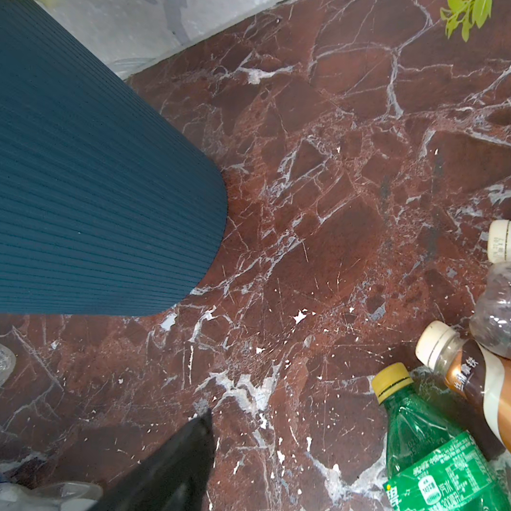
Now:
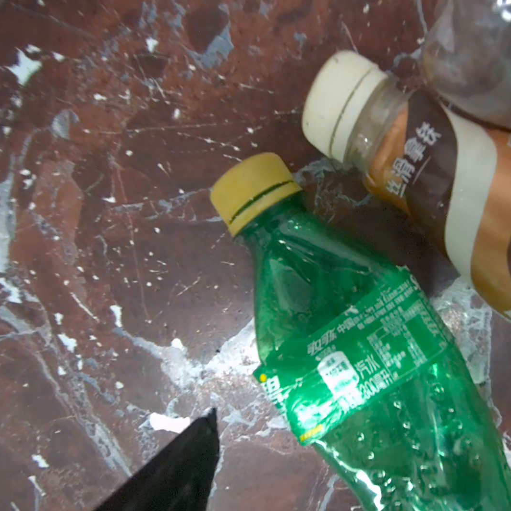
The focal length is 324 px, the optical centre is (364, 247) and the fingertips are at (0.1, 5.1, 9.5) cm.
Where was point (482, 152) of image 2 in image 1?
[498, 372]
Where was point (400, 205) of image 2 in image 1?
[462, 394]
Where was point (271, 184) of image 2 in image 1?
[399, 378]
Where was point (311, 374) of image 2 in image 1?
[414, 488]
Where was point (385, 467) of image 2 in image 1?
out of view
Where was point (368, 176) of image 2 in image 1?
[445, 378]
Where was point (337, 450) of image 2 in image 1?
out of view
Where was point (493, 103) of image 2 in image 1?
[500, 350]
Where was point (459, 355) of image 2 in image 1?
[500, 488]
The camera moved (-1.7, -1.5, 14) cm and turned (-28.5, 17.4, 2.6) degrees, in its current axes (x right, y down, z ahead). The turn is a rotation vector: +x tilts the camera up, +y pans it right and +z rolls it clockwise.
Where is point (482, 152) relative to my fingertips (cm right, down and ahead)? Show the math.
Same point in image 1: (498, 372)
Lens distortion: small
With the camera's turn undone = (498, 372) rotated by (28.5, -17.4, -2.6) degrees = (388, 198)
Disparity in x = 388 - 482 = -94 px
Pixels from centre = 388 - 364 = 24 px
Depth = (focal length × move right - pixels from centre × move ahead) / disparity = (324 × (-1.7) - 24 × 14) / (-94) = (-550.8 - 336) / (-94) = -886.8 / (-94) = 9.4 cm
Right of the camera ≈ 3.4 cm
Down from the camera ≈ -2.6 cm
Offset = (right, down, depth) - fingertips = (3.4, -2.6, 9.4) - (0.1, 5.1, 9.5) = (3.3, -7.7, -0.1) cm
Would the fingertips close on that exact spot? no
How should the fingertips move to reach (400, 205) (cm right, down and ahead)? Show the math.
Same point in image 1: (462, 394)
Lens distortion: small
With the camera's turn undone = (462, 394) rotated by (28.5, -17.4, -2.6) degrees = (357, 219)
Disparity in x = 357 - 400 = -43 px
Pixels from centre = 357 - 364 = -7 px
Depth = (focal length × move right - pixels from centre × move ahead) / disparity = (324 × (-1.7) - (-7) × 14) / (-43) = (-550.8 - (-98)) / (-43) = -452.8 / (-43) = 10.5 cm
Right of the camera = (x - centre x) × depth / focal length = (400 - 364) × 10.5 / 324 = 1.2 cm
Down from the camera = (y - centre y) × depth / focal length = (205 - 247) × 10.5 / 324 = -1.4 cm
Offset = (right, down, depth) - fingertips = (1.2, -1.4, 10.5) - (0.1, 5.1, 9.5) = (1.1, -6.5, 1.0) cm
Would the fingertips close on that exact spot? no
